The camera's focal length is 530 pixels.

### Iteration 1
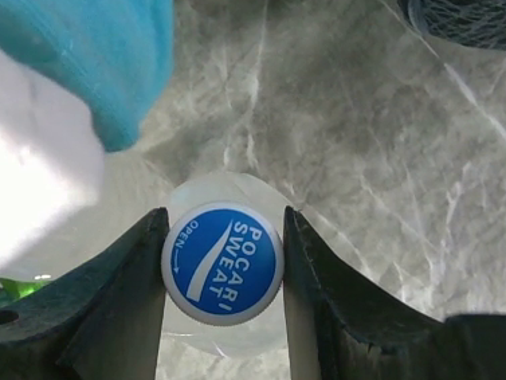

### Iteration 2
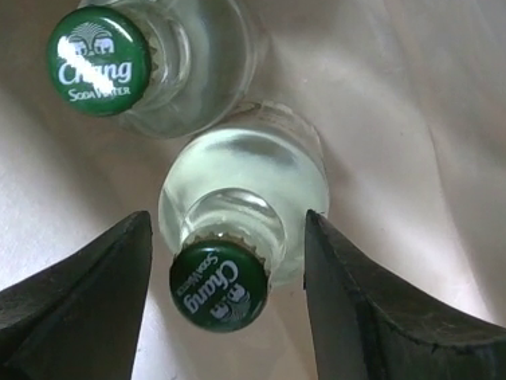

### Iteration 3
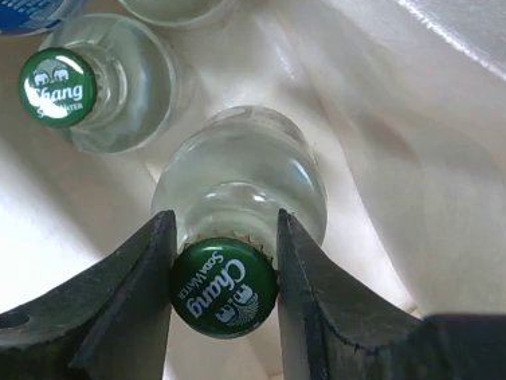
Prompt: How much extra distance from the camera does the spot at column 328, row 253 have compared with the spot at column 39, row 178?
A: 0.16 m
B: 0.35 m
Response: A

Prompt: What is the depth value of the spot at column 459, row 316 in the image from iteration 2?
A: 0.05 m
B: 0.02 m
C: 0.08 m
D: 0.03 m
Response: C

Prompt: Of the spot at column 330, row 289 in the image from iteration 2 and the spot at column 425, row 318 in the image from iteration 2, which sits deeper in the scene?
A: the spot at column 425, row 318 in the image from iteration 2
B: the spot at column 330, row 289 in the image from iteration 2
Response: B

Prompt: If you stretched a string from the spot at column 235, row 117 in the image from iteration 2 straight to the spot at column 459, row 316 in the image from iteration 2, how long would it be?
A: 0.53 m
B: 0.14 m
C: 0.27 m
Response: B

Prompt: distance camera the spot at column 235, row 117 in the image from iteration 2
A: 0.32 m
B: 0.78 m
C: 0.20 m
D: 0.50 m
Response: C

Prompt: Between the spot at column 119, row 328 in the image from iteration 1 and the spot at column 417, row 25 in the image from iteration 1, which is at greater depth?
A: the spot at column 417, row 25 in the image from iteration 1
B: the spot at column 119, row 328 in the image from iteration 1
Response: A

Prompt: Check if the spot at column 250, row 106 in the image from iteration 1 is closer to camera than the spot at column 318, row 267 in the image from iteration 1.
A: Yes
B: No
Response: B

